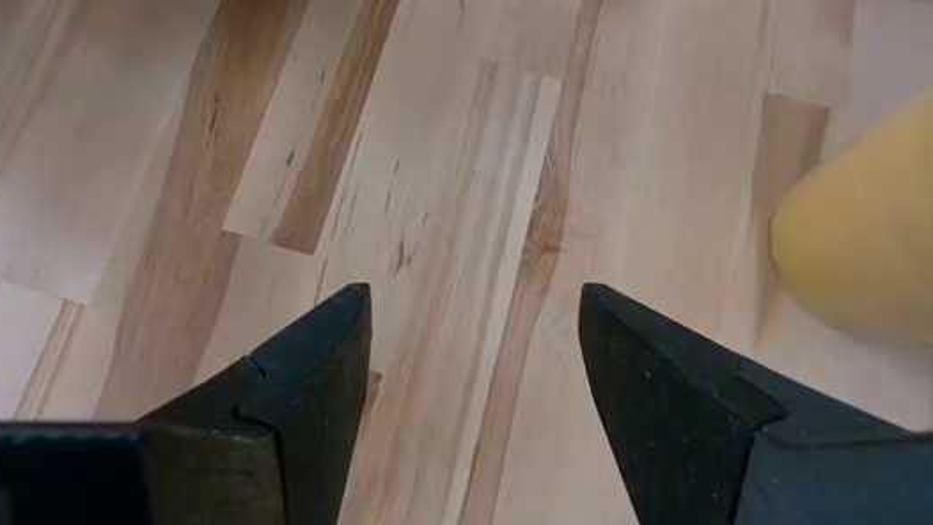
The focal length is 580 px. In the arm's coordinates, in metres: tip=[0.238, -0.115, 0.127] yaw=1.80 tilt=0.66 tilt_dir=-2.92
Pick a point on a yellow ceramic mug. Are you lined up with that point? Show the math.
Yellow ceramic mug: at (882, 226)
Where the gripper would land, going straight down: (456, 358)
Error right in the image ≈ 0.135 m
Error up in the image ≈ 0.036 m
Image right, in the arm's axes = (cos(yaw), sin(yaw)) = (cos(1.80), sin(1.80)) = (-0.227, 0.974)
Image up, in the arm's axes = (-sin(yaw), cos(yaw)) = (-0.974, -0.227)
Move = error right × image right + error up × image up = 0.135 × (-0.227, 0.974) + 0.036 × (-0.974, -0.227) = (-0.066, 0.123) m
Goal = tip + move = (0.238, -0.115) + (-0.066, 0.123) = (0.172, 0.008) m
Length of the move = √((-0.066)² + 0.123²) = 0.140 m
Lined up (within 0.02 m)? 0.140 ≥ 0.02, so no
